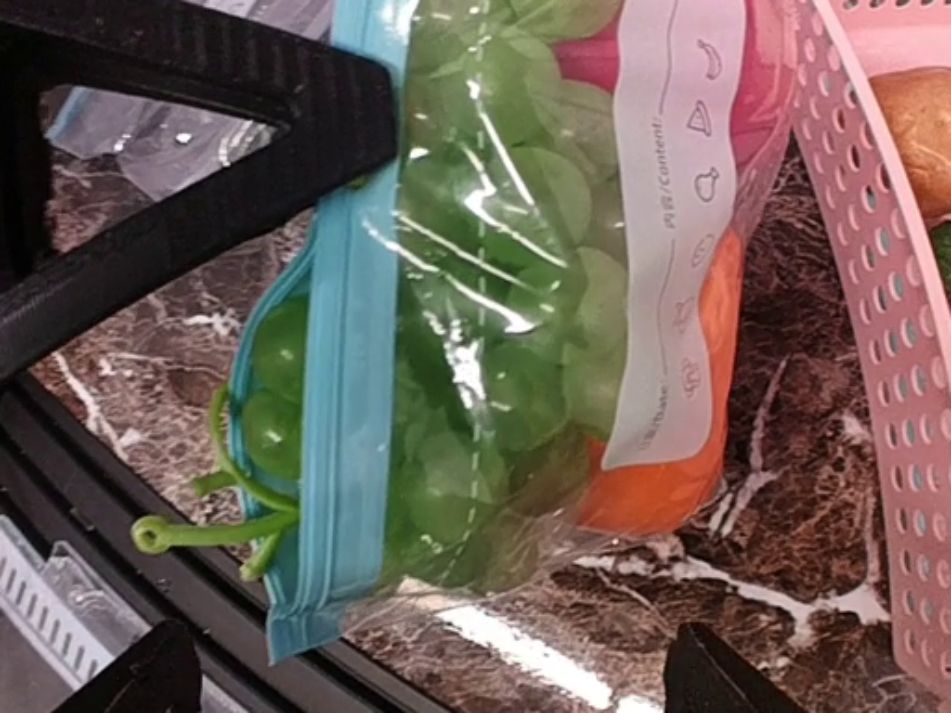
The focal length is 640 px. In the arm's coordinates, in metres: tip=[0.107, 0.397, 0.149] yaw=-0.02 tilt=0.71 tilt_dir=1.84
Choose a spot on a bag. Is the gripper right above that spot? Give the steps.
Bag: pixel (487, 366)
Where the gripper would land: (525, 564)
Error right in the picture ~ 0.012 m, ignoring height (the point only appears left of the landing spot because of the viewpoint)
Error up in the picture ~ 0.046 m
Picture right, in the arm's axes = (cos(yaw), sin(yaw)) = (cos(-0.02), sin(-0.02)) = (1.000, -0.020)
Picture up, in the arm's axes = (-sin(yaw), cos(yaw)) = (0.020, 1.000)
Move = error right * picture right + error up * picture up = 0.012 * (1.000, -0.020) + 0.046 * (0.020, 1.000) = (0.013, 0.046) m
Target = tip + move = (0.107, 0.397) + (0.013, 0.046) = (0.120, 0.443) m
Distance to move = sqrt(0.013**2 + 0.046**2) = 0.048 m
Lined up (within 0.02 m)? 0.048 >= 0.02, so no
